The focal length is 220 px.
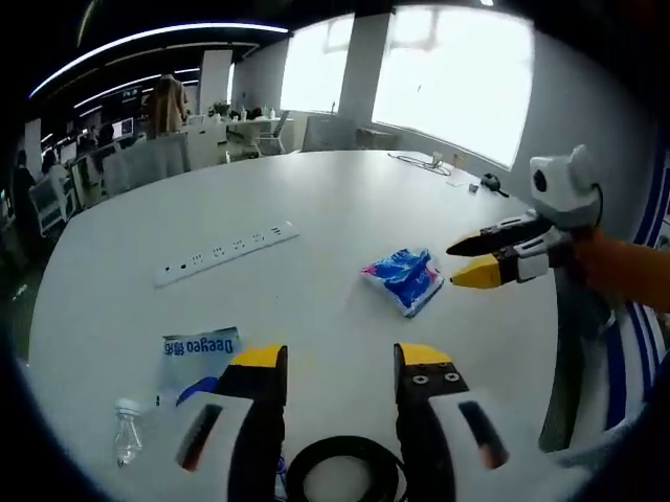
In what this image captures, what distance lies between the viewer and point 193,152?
2.15 metres

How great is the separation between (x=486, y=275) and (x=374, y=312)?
6.81 inches

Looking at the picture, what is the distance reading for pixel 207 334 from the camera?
200mm

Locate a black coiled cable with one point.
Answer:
[347,470]

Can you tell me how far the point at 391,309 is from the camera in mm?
310

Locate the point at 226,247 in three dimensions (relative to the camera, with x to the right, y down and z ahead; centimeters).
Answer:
(-20.8, -0.3, 36.4)

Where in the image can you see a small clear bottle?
(127,428)

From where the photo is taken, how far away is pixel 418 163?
4.070ft

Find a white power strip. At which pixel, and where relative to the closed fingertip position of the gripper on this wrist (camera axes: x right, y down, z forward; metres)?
[223, 251], offset (-0.208, -0.046, 0.231)

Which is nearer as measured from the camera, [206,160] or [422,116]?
[422,116]

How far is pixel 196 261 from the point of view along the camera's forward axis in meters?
0.32

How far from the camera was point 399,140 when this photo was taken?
7.403 feet

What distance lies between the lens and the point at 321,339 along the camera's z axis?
255 millimetres

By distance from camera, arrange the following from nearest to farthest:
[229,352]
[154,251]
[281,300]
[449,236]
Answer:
[229,352]
[281,300]
[154,251]
[449,236]

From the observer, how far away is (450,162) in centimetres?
194.5

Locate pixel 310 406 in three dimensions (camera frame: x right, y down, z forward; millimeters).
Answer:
(-32, 163, 184)

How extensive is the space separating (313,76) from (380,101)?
1.49 metres

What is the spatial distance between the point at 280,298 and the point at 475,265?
248 millimetres

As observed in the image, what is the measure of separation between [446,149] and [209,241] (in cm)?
229.3

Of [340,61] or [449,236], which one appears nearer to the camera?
[449,236]

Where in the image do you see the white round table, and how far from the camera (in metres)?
(347,208), 0.553 metres
